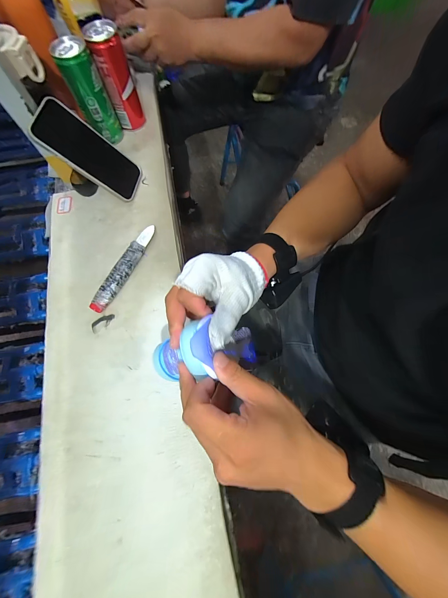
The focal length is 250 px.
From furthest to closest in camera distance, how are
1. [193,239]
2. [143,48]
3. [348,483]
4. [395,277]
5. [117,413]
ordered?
[193,239] > [143,48] > [117,413] > [395,277] > [348,483]

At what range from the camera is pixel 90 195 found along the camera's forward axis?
1.510 feet

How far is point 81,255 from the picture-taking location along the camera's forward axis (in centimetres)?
41.7

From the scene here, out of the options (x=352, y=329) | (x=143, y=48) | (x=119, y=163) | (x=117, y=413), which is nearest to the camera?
(x=352, y=329)

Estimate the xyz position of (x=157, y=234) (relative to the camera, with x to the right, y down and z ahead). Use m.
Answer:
(-0.115, -0.113, 0.428)

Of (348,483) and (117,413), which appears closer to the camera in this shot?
(348,483)

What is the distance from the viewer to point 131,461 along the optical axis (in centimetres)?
32.6

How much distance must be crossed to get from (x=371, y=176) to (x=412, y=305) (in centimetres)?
19.4

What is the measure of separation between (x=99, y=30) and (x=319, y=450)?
2.105ft

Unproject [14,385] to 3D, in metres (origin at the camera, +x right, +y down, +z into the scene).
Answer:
(-0.355, 0.146, 0.414)

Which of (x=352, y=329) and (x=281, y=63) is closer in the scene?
(x=352, y=329)

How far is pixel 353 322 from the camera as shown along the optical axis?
29.5 cm

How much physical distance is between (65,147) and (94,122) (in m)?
0.114

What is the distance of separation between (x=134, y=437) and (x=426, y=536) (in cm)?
31.6

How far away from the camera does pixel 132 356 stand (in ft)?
1.204

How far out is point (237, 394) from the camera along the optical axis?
0.743 ft

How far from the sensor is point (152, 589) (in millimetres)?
278

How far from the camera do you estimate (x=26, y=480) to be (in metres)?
0.373

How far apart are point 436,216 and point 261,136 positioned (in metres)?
0.592

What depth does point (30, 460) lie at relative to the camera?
1.249 feet

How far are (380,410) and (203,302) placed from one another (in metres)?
0.277

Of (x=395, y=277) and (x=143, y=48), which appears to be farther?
(x=143, y=48)

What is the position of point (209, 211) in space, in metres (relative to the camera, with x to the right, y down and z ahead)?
(-0.075, -0.446, 1.254)
